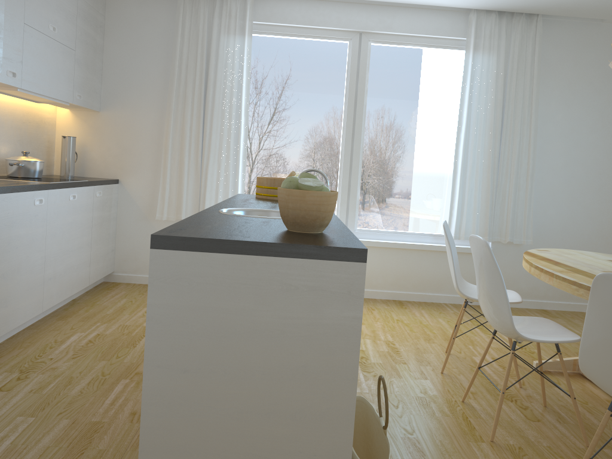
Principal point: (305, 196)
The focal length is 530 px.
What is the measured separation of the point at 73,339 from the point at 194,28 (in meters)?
2.83

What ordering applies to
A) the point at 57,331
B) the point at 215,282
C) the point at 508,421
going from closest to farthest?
the point at 215,282, the point at 508,421, the point at 57,331

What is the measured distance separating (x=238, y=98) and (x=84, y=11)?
143cm

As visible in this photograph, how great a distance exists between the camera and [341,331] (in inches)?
58.4

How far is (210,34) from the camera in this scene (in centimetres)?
477

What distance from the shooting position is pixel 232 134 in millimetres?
4754

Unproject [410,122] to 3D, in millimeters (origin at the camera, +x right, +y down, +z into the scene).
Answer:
(981, -695, 4978)

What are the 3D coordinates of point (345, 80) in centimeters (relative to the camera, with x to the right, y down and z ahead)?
(37, -108, 494)

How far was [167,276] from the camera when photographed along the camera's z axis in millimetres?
1462

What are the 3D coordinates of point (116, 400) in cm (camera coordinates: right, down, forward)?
(-90, 97, 252)

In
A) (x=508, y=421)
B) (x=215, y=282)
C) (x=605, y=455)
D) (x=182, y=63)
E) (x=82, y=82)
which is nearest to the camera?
(x=215, y=282)

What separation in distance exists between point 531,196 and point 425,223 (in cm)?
99

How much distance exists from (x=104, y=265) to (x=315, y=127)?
2262 mm

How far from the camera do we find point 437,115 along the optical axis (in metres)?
4.98

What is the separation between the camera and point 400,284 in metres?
4.96

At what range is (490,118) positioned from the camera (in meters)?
4.82

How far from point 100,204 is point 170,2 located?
1918 millimetres

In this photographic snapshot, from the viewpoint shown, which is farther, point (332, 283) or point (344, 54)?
point (344, 54)

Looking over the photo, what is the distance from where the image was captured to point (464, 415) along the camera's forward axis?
2.62 meters

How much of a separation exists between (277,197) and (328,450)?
2.07 meters

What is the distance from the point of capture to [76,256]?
3.98 meters

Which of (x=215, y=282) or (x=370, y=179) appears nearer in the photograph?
(x=215, y=282)

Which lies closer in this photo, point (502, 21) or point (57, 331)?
point (57, 331)
